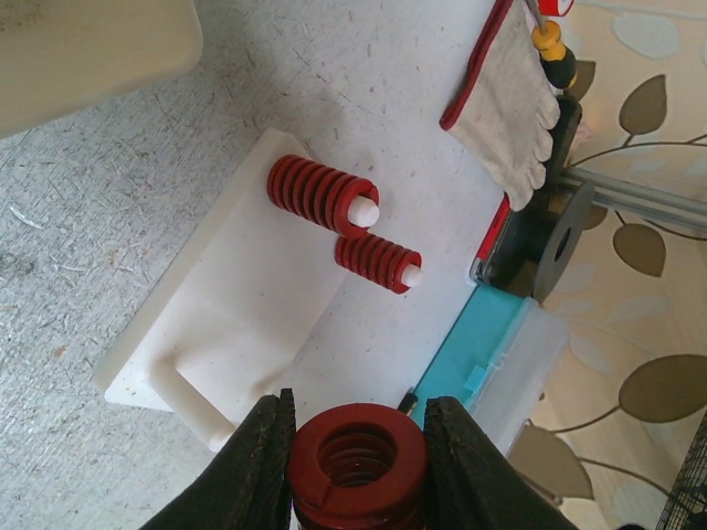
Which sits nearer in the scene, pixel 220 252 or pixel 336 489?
pixel 336 489

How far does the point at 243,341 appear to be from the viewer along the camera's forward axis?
0.845 ft

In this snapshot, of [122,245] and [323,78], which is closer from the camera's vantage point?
[122,245]

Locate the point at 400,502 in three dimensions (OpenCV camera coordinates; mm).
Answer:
(7, 41, 76)

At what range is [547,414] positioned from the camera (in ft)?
2.150

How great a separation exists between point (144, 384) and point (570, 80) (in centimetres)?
51.6

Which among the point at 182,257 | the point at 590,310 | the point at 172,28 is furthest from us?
the point at 590,310

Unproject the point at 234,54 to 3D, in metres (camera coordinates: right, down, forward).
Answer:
(-0.059, -0.101, 0.200)

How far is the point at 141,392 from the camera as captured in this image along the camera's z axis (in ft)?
0.706

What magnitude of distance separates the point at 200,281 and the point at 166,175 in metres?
0.054

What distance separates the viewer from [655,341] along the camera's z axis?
0.633 metres

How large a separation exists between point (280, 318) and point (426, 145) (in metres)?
0.192

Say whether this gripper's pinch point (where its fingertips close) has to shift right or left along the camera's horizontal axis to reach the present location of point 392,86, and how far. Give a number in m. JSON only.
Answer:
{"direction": "right", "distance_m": 0.021}

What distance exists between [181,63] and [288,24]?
0.124 metres

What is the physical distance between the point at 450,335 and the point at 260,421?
54.1 centimetres

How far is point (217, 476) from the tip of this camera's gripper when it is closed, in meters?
0.043

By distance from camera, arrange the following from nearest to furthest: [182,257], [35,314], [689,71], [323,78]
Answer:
[35,314] < [182,257] < [323,78] < [689,71]

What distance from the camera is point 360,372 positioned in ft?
1.430

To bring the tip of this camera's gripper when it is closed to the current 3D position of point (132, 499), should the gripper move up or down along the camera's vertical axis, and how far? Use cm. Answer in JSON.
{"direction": "down", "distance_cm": 10.6}

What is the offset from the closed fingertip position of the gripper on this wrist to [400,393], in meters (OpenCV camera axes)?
(0.050, 0.123, 0.453)

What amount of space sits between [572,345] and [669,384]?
135mm

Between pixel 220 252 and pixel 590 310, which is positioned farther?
pixel 590 310

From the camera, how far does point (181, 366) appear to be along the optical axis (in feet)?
0.745

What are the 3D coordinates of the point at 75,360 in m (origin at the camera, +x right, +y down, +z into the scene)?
(-0.133, 0.042, 0.200)

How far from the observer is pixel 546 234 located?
1.974 feet

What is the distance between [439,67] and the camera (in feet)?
1.081

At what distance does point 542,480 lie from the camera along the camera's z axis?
62.4 cm
